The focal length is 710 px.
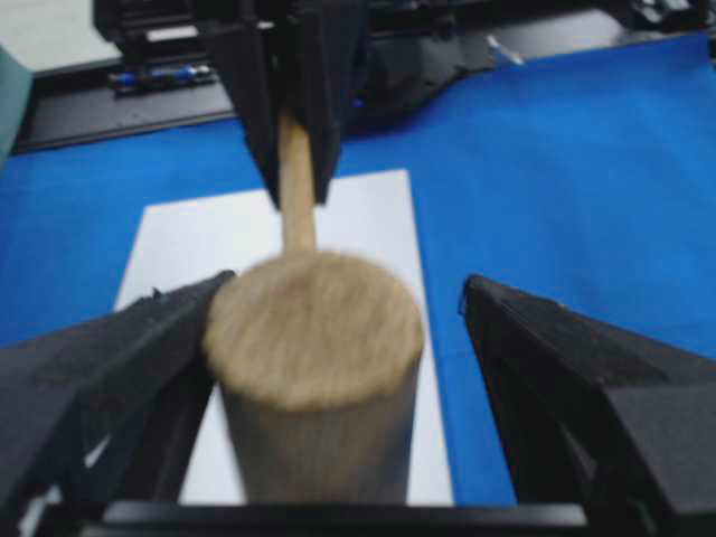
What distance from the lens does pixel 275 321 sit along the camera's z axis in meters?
0.133

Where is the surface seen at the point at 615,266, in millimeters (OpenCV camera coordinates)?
(180, 1, 476)

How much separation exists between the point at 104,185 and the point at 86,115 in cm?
16.2

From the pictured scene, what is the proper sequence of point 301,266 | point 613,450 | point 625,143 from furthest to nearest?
point 625,143 > point 301,266 > point 613,450

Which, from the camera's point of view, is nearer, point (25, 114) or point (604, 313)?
point (604, 313)

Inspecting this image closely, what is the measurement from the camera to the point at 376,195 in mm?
569

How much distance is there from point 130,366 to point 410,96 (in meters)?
0.570

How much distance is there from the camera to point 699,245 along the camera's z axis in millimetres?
478

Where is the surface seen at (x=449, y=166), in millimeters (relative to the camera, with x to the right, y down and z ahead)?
(84, -82, 589)

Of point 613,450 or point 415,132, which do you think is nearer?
point 613,450

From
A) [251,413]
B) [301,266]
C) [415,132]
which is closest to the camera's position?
[251,413]

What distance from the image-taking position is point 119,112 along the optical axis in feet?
2.516

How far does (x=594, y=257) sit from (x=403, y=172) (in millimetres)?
174

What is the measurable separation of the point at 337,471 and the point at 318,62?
5.14 inches

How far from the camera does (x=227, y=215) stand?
22.85 inches

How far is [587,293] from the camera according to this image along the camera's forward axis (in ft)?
1.519

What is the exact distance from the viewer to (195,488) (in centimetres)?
37.4

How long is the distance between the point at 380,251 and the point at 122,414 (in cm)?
42.1

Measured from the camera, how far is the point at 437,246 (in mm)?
519

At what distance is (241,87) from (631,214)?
377 mm

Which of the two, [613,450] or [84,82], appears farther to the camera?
[84,82]

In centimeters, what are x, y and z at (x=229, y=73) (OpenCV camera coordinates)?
(-3.6, -5.9, 21.7)

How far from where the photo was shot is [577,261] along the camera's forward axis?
0.487m
